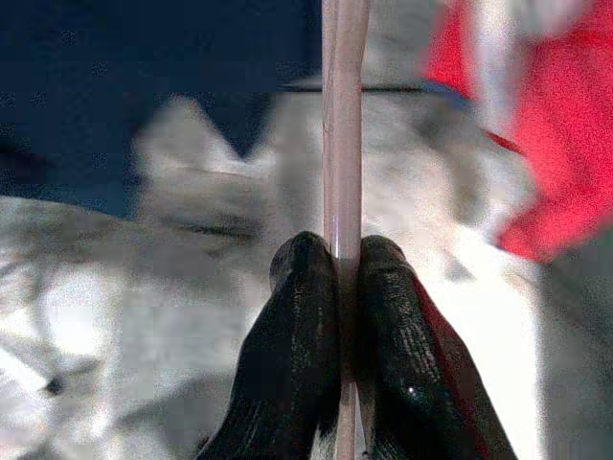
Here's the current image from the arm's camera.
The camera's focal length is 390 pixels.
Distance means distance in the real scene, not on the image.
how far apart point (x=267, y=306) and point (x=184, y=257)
819 mm
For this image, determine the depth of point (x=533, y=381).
697 mm
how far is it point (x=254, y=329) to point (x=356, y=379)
23 mm
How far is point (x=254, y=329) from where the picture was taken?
66 mm
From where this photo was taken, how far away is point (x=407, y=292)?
68 mm
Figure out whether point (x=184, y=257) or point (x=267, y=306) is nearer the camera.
Point (x=267, y=306)
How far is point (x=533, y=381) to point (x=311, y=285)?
796 mm
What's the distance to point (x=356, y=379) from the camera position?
74 mm
